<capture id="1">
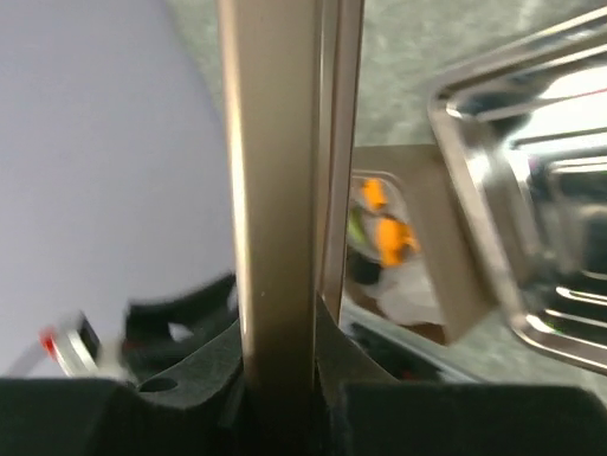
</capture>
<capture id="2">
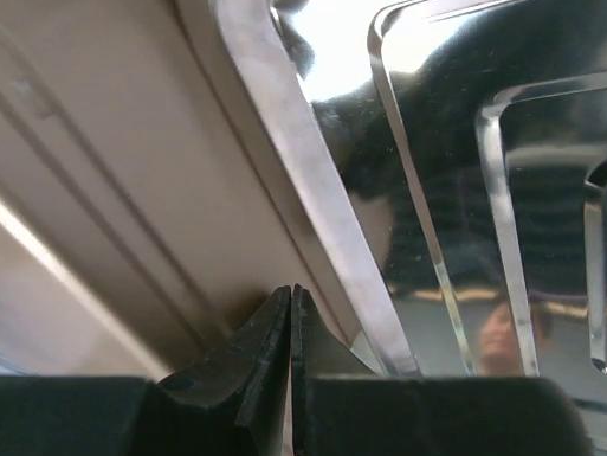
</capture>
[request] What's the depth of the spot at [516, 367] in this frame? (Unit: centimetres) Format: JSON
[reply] {"result_cm": 16.5}
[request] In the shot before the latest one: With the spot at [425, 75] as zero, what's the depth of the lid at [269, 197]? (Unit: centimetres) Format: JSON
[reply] {"result_cm": -29.6}
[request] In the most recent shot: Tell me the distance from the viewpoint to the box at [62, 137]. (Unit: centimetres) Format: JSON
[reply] {"result_cm": 9.9}
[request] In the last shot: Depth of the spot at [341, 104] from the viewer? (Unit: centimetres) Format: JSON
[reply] {"result_cm": 12.4}
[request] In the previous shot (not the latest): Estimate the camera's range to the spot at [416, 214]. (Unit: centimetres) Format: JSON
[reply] {"result_cm": 37.9}
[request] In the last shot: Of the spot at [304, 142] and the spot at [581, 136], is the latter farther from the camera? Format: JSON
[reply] {"result": false}
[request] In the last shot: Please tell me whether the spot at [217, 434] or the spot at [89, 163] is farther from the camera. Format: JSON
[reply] {"result": "spot at [89, 163]"}
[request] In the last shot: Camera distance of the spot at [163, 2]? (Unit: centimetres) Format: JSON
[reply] {"result_cm": 11.8}
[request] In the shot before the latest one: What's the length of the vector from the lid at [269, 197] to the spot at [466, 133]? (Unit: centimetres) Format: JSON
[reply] {"result_cm": 32.3}
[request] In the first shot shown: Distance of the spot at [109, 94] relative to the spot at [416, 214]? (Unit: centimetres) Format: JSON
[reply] {"result_cm": 57.0}
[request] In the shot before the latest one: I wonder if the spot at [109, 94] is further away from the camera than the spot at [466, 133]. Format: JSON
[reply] {"result": true}
